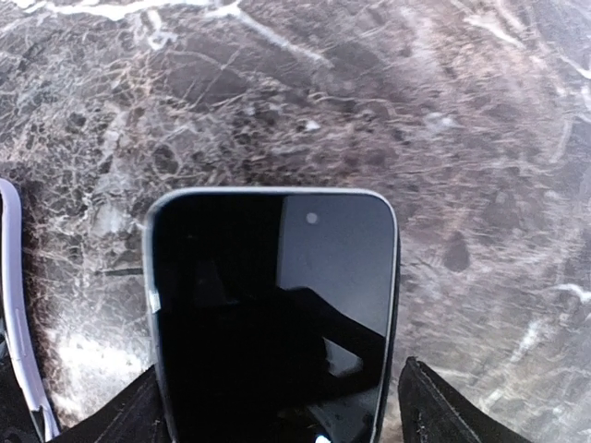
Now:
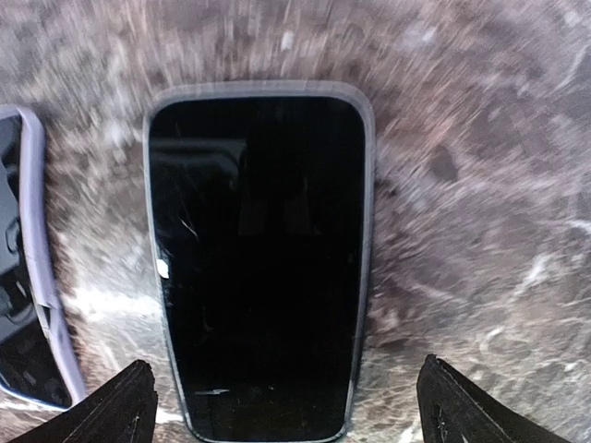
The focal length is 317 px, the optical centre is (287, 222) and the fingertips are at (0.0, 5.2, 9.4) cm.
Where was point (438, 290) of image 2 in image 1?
[448, 368]
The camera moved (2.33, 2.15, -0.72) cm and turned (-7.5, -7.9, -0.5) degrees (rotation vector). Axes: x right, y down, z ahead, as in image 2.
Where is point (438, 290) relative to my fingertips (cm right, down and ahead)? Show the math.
In image 1: (448, 368)
Lens distortion: too large to triangulate
Depth ≈ 12.3 cm
Right of the camera ≈ 6.5 cm
Down from the camera ≈ 2.9 cm
From the fingertips = (right, down, depth) - fingertips = (6.5, 2.9, 12.3) - (0.0, 5.2, 9.4) = (6.5, -2.3, 2.9) cm
Would the fingertips close on that exact spot? no
